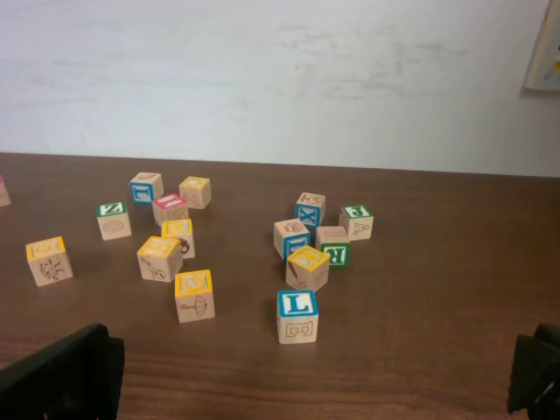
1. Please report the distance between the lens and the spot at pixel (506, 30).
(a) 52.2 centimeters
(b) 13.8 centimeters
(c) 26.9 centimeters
a
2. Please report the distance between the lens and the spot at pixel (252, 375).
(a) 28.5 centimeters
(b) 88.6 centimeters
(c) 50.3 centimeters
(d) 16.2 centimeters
a
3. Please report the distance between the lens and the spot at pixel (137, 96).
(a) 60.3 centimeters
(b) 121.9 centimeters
a
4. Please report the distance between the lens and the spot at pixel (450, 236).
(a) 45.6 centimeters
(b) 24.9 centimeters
a
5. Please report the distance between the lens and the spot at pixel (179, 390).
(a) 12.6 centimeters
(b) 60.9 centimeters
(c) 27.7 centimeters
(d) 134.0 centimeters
c
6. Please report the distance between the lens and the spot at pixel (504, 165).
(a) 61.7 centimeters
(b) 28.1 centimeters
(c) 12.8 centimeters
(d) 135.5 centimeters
a
